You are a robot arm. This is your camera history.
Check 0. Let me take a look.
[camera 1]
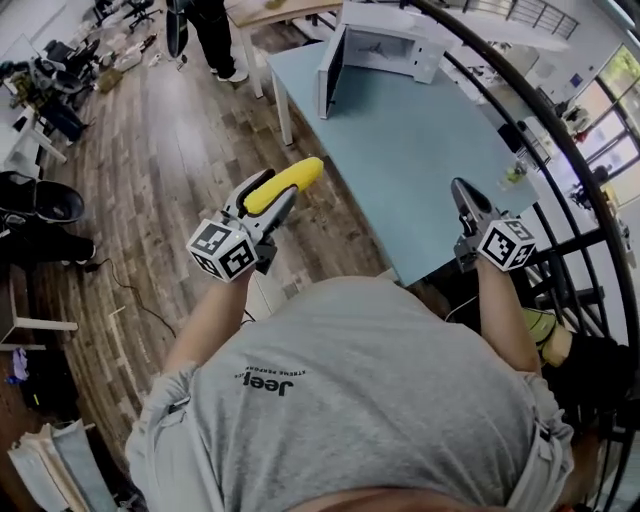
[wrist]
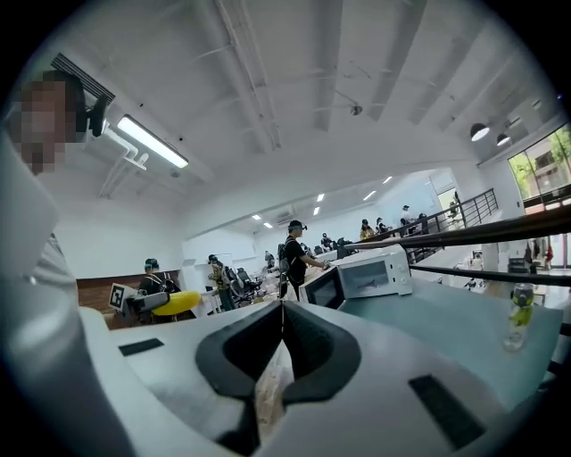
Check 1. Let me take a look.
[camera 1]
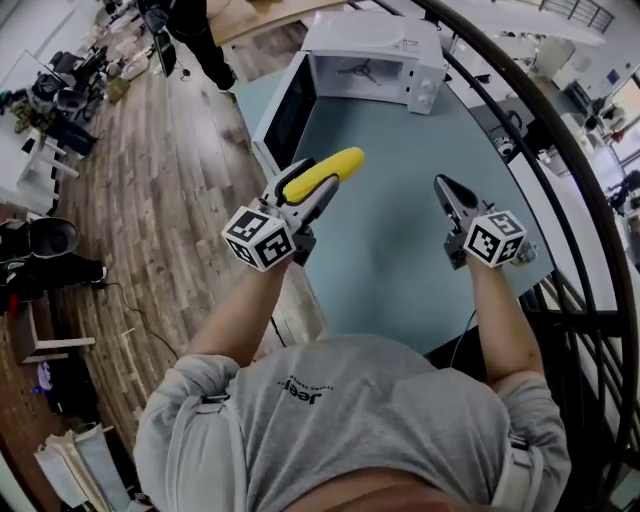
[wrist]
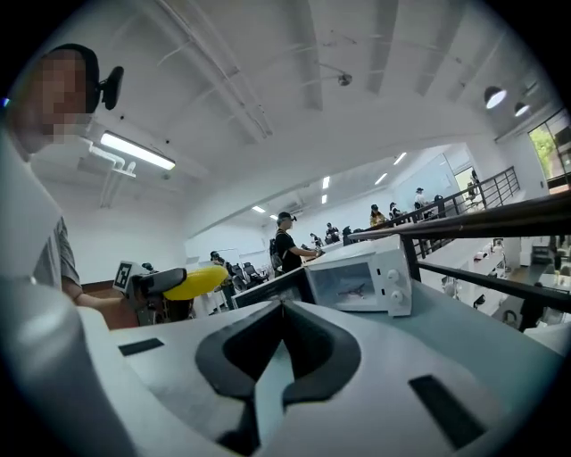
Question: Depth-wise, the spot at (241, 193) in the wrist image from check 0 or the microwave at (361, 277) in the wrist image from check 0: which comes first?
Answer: Pretty sure it's the microwave at (361, 277) in the wrist image from check 0.

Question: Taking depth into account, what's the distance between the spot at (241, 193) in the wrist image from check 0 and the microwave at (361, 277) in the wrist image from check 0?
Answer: Estimated: 8.3 ft.

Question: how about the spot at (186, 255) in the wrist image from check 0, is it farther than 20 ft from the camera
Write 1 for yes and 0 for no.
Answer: 0

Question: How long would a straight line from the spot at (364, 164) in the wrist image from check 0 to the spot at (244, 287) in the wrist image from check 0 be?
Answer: ~14.9 ft

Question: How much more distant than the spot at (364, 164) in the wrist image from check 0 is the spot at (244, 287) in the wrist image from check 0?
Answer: Around 4.9 ft deeper.

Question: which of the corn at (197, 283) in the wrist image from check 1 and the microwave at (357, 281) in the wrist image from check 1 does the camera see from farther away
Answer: Probably the microwave.

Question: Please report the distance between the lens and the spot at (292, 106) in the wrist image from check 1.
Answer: 6.5 ft from the camera.

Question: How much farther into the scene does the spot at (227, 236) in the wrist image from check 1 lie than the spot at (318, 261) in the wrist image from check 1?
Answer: Roughly 12.1 ft.

